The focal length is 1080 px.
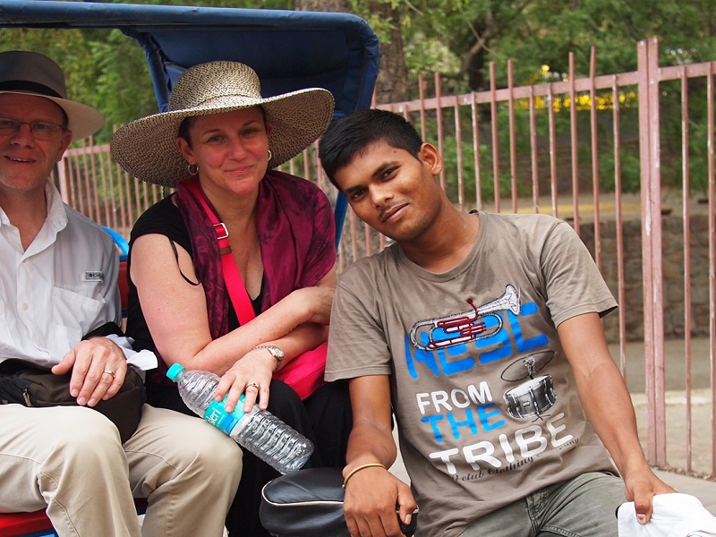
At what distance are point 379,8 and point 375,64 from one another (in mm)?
4120

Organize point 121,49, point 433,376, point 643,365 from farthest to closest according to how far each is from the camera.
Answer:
1. point 643,365
2. point 121,49
3. point 433,376

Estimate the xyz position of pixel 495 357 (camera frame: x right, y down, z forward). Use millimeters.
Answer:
(321, 208, 2520)

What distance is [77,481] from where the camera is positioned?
241 centimetres

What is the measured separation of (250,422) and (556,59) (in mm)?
9472

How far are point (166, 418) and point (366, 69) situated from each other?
1271mm

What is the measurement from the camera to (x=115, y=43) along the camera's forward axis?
372 inches

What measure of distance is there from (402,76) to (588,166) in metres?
8.20

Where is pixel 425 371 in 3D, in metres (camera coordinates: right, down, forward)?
(0.16, 0.24, 2.55)

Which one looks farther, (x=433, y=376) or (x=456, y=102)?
(x=456, y=102)

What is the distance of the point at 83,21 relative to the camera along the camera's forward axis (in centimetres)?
264

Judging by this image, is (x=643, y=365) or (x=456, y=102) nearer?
(x=456, y=102)

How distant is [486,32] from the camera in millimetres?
11915

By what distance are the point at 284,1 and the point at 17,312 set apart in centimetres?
622

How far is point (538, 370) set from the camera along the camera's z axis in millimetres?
2529

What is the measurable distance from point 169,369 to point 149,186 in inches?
223

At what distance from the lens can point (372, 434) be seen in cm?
246

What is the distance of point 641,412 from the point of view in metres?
8.13

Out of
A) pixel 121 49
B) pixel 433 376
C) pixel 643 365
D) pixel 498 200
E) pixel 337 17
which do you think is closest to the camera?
pixel 433 376

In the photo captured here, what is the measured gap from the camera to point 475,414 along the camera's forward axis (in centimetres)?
250

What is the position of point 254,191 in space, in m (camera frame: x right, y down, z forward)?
(-0.28, -0.21, 2.96)

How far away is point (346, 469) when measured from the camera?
2348 mm

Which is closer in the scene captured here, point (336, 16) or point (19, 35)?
point (336, 16)
